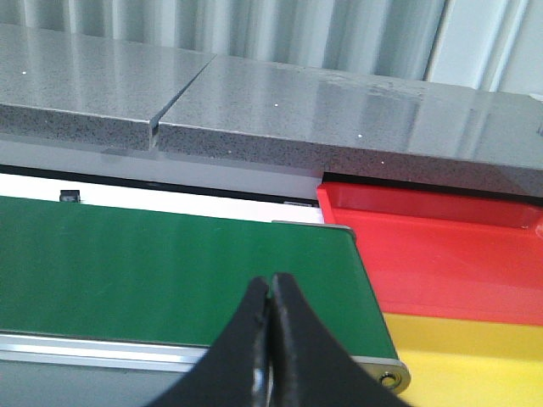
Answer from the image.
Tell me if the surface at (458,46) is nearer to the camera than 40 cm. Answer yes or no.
No.
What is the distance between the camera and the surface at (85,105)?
The depth is 53.6 cm.
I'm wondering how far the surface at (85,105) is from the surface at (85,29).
Straight line: 64.1 cm.
